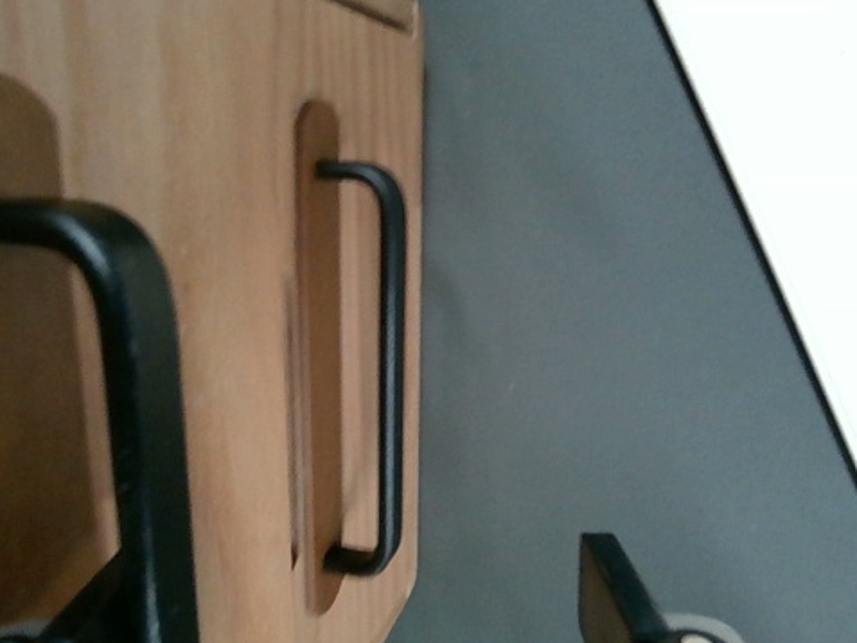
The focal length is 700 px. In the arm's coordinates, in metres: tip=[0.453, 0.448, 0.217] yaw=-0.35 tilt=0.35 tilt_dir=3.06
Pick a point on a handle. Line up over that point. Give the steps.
Handle: at (353, 561)
Where the gripper would land: (541, 315)
Gap right in the image ≈ -0.054 m
Gap up in the image ≈ -0.078 m
Image right, in the arm's axes = (cos(yaw), sin(yaw)) = (cos(-0.35), sin(-0.35)) = (0.939, -0.343)
Image up, in the arm's axes = (-sin(yaw), cos(yaw)) = (0.343, 0.939)
Move = gap right × image right + gap up × image up = -0.054 × (0.939, -0.343) + (-0.078) × (0.343, 0.939) = (-0.077, -0.055) m
New position = tip + move = (0.453, 0.448) + (-0.077, -0.055) = (0.376, 0.393) m
Length of the move = √((-0.077)² + (-0.055)²) = 0.095 m
Lined up before the move (within 0.02 m)? 0.095 ≥ 0.02, so no
